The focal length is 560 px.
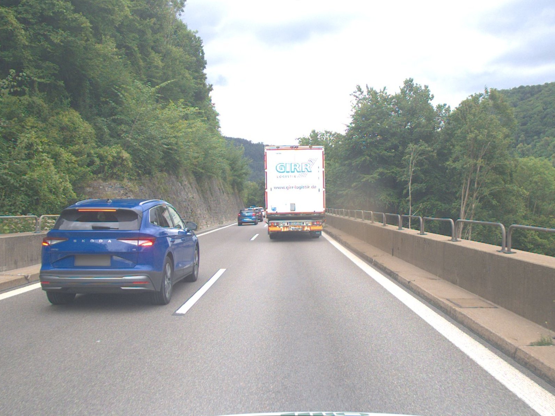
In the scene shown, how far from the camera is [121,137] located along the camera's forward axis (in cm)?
2730

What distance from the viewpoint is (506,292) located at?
775 centimetres

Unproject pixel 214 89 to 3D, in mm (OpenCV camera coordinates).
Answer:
(-8164, -14569, 72722)

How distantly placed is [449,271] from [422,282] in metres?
0.64

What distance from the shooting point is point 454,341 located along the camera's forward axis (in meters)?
6.30

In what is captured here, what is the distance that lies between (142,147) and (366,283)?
18196 mm

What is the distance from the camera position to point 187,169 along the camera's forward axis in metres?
42.3

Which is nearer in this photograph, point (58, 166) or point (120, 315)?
point (120, 315)

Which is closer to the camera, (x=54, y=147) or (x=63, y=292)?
(x=63, y=292)

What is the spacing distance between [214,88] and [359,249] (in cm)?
5773

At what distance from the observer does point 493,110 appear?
66092 mm

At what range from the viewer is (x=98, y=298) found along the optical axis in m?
7.00

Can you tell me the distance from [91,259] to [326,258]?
402 inches

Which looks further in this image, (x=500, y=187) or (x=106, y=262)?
(x=500, y=187)

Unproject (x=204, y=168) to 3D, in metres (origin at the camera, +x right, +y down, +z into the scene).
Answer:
(-6.18, -3.21, 47.66)

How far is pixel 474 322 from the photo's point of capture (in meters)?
7.15

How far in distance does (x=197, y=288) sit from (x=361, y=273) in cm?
414

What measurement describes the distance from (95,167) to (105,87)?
7.42 m

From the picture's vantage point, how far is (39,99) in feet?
72.5

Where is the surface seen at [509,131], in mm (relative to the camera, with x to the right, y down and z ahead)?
(27493, -8622, 65640)

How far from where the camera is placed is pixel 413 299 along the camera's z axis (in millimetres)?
9124

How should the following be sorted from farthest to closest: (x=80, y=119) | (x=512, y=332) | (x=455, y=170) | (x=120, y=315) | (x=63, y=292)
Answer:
(x=455, y=170)
(x=80, y=119)
(x=120, y=315)
(x=63, y=292)
(x=512, y=332)

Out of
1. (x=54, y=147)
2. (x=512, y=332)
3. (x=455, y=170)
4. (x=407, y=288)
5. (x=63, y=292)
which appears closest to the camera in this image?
(x=512, y=332)
